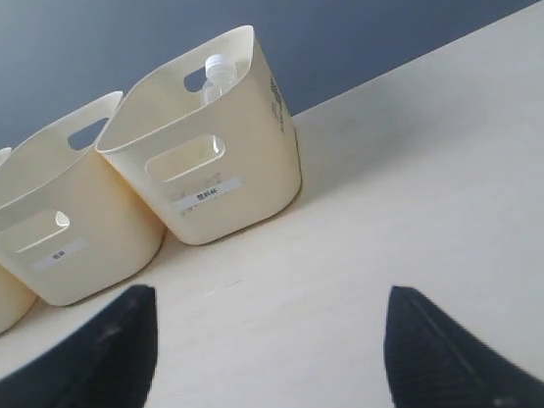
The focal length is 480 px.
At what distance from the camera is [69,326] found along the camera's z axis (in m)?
0.53

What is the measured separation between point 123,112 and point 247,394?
361 millimetres

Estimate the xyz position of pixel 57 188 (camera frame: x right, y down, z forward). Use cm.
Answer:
(-20.3, -1.5, 46.2)

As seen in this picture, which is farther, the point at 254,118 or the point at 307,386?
the point at 254,118

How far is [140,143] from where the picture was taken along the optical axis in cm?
43.5

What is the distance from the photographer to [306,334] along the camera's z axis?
35.9 centimetres

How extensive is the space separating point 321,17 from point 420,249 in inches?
24.92

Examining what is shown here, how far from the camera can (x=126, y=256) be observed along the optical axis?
0.52 m

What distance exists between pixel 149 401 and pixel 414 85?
17.25 inches

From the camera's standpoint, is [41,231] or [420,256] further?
[41,231]

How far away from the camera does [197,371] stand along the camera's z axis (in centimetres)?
38.5

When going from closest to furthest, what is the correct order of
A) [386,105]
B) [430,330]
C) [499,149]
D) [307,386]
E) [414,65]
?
1. [430,330]
2. [307,386]
3. [499,149]
4. [386,105]
5. [414,65]

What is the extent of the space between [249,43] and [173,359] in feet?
1.24

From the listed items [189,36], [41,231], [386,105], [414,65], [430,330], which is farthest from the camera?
[189,36]

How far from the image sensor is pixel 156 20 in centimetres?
88.9

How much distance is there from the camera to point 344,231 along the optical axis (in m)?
0.43

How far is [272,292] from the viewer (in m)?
0.41

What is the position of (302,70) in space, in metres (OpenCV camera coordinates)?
(0.059, -0.261, 0.935)

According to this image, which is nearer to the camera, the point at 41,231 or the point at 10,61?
the point at 41,231

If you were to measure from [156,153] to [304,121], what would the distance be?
258mm

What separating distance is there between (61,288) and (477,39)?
564 millimetres

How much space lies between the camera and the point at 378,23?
34.55 inches

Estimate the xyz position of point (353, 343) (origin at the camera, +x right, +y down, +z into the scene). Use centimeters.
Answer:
(5.5, 9.5, 33.3)
